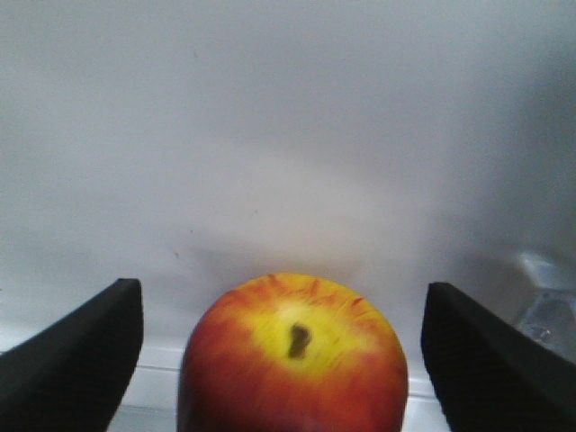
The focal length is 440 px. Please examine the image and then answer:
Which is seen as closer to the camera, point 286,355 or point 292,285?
point 286,355

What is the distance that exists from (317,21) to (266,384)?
10.9 cm

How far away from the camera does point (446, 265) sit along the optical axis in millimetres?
182

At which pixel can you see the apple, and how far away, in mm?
(292, 360), 124 mm

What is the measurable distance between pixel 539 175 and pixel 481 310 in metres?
0.088

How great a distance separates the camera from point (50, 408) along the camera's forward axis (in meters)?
0.075

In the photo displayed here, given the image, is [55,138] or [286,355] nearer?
[286,355]

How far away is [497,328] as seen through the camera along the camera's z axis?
0.093 meters

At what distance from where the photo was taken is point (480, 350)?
9.1 cm

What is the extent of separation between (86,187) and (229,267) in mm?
62

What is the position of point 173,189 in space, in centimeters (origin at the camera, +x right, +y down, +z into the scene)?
(-4.2, -0.4, 16.6)

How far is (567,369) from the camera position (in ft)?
0.259

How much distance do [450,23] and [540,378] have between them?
0.109 metres

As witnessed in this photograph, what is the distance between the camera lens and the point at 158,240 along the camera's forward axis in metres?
0.175

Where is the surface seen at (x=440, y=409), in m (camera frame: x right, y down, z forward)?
(0.080, 0.108, 0.234)

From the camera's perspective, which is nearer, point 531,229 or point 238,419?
point 238,419

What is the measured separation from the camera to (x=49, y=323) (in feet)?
0.646

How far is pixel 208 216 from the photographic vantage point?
0.171 meters
